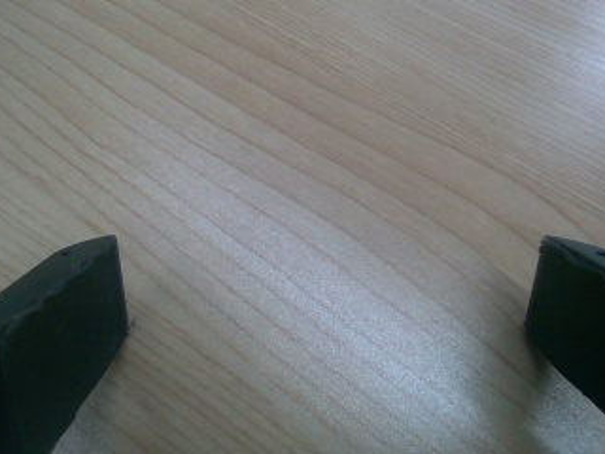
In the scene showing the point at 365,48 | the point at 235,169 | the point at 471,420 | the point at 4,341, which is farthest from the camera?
the point at 365,48

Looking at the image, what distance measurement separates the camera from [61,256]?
0.235 feet

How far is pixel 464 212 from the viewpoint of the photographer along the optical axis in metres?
0.111

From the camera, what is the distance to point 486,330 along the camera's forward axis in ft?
0.319

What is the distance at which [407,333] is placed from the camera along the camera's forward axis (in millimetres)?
96

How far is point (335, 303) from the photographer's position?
99mm

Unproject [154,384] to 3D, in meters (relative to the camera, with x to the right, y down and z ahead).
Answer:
(-0.033, 0.035, 0.090)

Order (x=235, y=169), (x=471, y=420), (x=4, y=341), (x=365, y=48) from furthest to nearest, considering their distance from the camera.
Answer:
(x=365, y=48)
(x=235, y=169)
(x=471, y=420)
(x=4, y=341)

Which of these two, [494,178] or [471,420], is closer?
[471,420]

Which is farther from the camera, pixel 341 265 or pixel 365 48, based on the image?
pixel 365 48

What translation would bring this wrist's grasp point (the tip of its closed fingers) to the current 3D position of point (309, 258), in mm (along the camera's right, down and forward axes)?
(-3, 1, -9)

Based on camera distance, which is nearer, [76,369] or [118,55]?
[76,369]

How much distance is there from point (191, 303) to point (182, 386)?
0.062 ft

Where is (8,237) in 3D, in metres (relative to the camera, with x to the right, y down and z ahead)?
(-0.077, 0.003, 0.104)

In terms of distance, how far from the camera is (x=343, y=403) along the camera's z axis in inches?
3.52

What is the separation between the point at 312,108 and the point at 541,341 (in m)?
0.085

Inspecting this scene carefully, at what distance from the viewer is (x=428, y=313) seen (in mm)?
99

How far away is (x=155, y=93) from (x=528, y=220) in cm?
11.4

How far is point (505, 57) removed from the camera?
13.7 centimetres

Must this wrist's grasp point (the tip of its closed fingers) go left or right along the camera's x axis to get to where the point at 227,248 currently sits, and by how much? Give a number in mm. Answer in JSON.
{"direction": "left", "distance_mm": 24}

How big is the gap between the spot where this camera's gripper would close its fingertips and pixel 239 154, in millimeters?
36

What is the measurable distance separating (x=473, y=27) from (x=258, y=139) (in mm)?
88

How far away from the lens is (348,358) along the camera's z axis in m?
0.094

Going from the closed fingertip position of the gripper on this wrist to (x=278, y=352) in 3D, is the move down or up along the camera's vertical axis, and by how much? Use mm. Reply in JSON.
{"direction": "down", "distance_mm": 22}

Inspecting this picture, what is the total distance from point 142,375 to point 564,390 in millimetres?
94

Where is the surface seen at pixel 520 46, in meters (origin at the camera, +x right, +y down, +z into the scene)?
(0.073, -0.061, 0.140)
